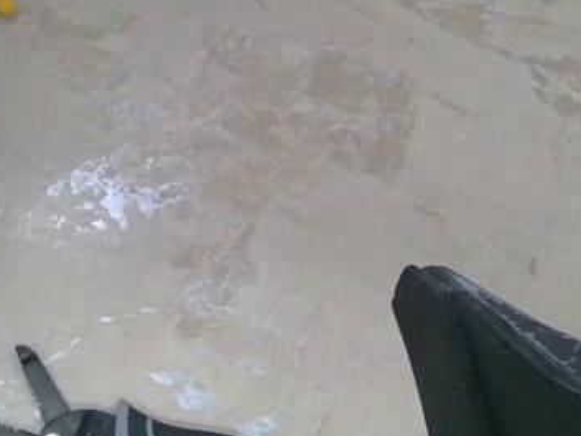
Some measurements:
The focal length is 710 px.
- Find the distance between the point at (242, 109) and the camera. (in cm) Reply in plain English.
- I'd estimate 42.9 cm.
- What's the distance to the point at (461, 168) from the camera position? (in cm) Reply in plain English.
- It's 44.8 cm away.
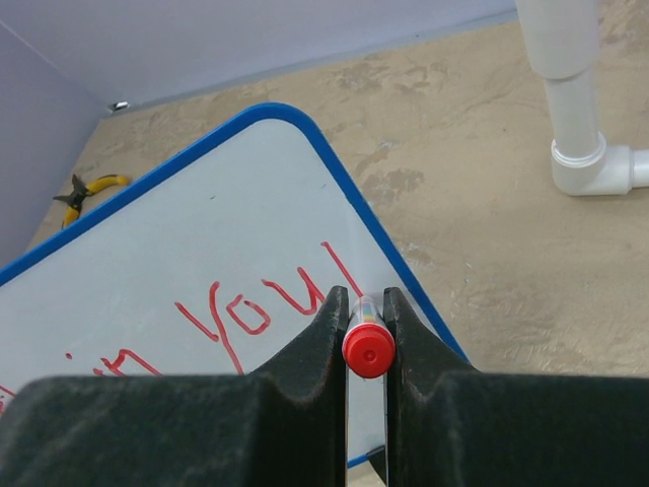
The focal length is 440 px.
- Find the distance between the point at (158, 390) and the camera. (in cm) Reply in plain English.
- I'd estimate 4.1 cm.
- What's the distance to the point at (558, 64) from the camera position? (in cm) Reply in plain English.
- It's 20.6 cm away.
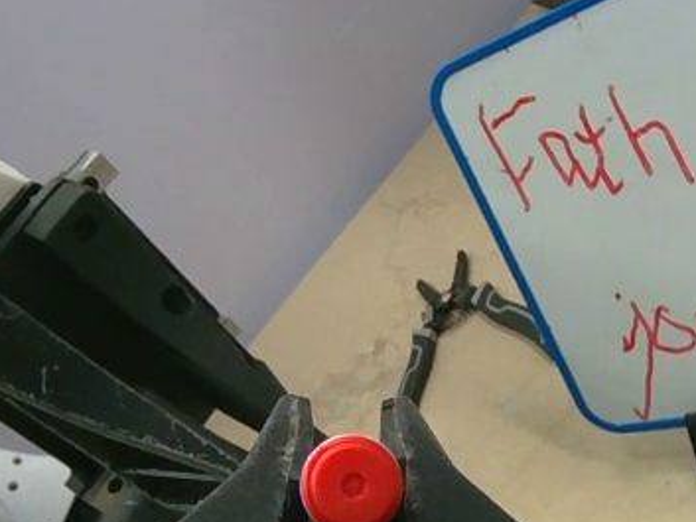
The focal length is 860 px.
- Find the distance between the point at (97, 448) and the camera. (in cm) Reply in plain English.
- I'd estimate 24.4 cm.
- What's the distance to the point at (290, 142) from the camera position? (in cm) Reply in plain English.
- It's 82.4 cm away.
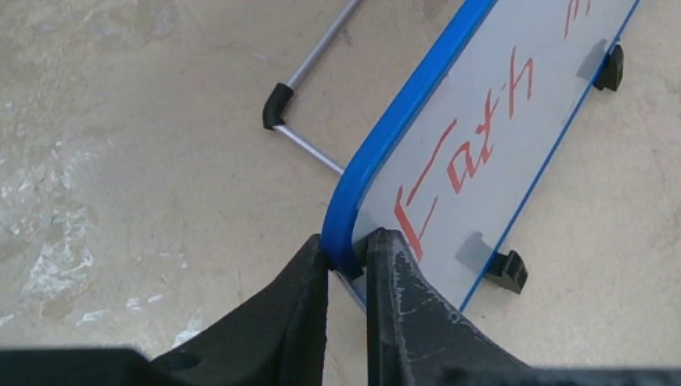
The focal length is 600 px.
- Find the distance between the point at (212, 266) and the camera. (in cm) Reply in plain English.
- I'd estimate 31.3 cm.
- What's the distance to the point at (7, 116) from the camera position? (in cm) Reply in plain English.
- It's 30.9 cm away.
